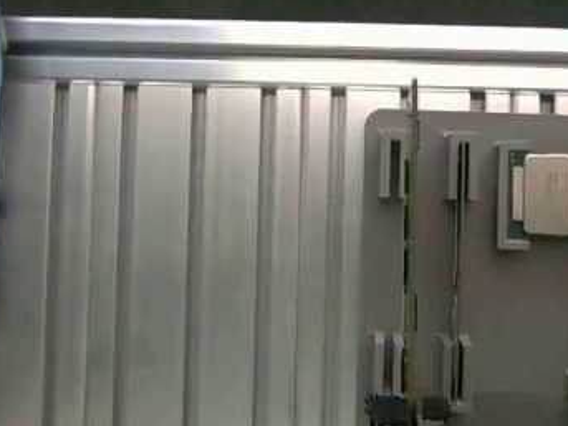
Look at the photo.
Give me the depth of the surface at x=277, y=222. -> 37.6 centimeters
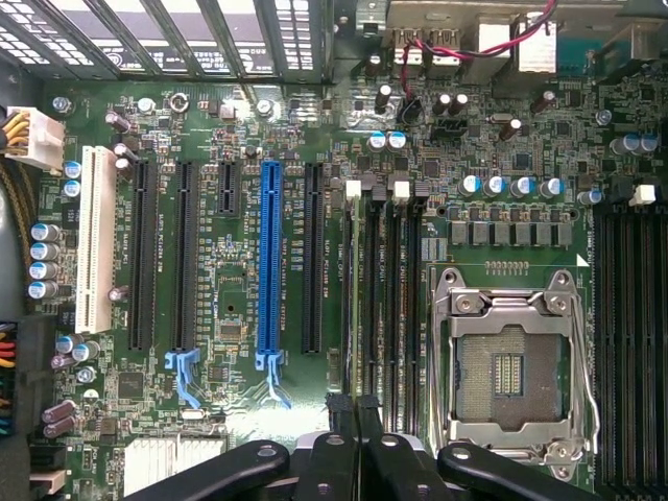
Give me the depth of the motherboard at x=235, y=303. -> 20.1 centimeters
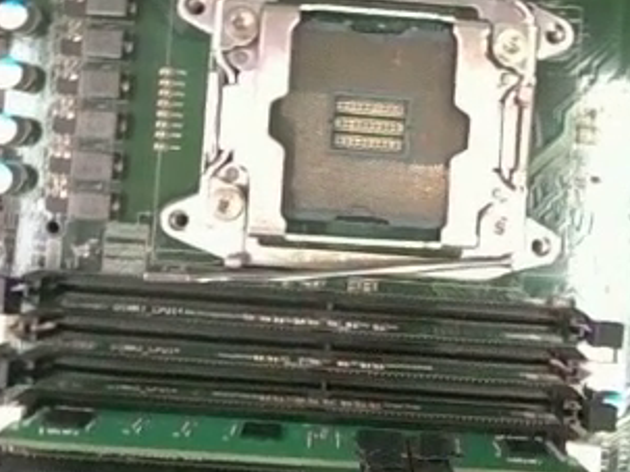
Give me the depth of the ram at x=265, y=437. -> 20.2 centimeters
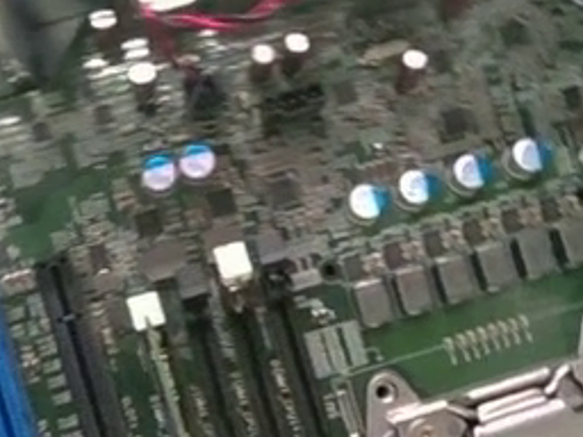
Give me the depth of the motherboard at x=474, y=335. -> 22.3 centimeters
